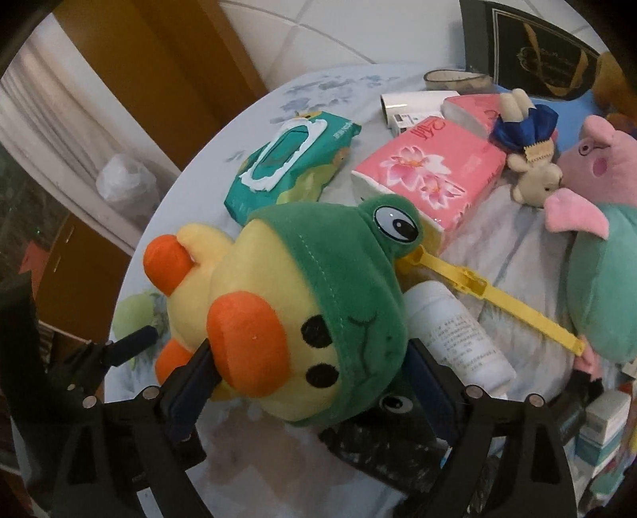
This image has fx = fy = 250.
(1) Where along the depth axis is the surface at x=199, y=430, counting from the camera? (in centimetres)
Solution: 17.3 cm
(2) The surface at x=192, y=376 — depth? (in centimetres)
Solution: 7.7 cm
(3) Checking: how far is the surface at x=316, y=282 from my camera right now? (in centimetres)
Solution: 8.6 cm
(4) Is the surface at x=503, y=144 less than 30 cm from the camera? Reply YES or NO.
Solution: YES
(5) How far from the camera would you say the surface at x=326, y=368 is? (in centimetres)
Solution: 8.8 cm
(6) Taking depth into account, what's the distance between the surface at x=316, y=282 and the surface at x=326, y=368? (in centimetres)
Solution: 3.3 cm
